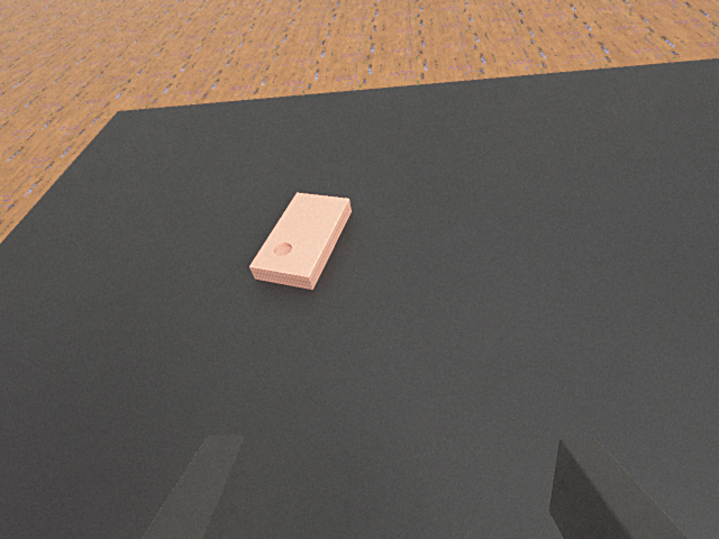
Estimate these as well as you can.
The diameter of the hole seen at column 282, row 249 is 1.1 cm.
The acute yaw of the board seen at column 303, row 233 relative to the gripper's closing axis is 72 degrees.
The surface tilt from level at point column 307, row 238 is 0 degrees.
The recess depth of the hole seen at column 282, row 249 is 0.3 cm.
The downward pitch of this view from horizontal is 48 degrees.
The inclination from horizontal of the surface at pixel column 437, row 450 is 0 degrees.
